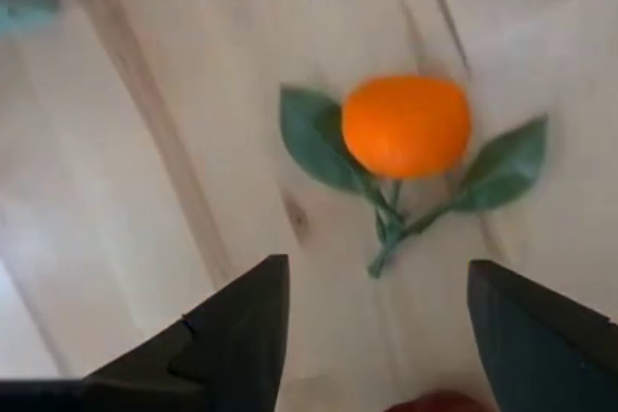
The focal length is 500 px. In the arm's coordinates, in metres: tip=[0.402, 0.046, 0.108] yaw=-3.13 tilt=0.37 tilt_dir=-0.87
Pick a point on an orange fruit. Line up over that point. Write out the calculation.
Orange fruit: at (408, 113)
Where the gripper would land: (416, 223)
Gap right in the picture ≈ 0.000 m
Gap up in the picture ≈ 0.039 m
Picture right, in the arm's axes = (cos(yaw), sin(yaw)) = (cos(-3.13), sin(-3.13)) = (-1.000, -0.012)
Picture up, in the arm's axes = (-sin(yaw), cos(yaw)) = (0.012, -1.000)
Move = gap right × picture right + gap up × picture up = 0.000 × (-1.000, -0.012) + 0.039 × (0.012, -1.000) = (0.000, -0.039) m
Target = tip + move = (0.402, 0.046) + (0.000, -0.039) = (0.402, 0.007) m
Length of the move = √(0.000² + (-0.039)²) = 0.039 m
Lined up to begin with (within 0.02 m)? 0.039 ≥ 0.02, so no
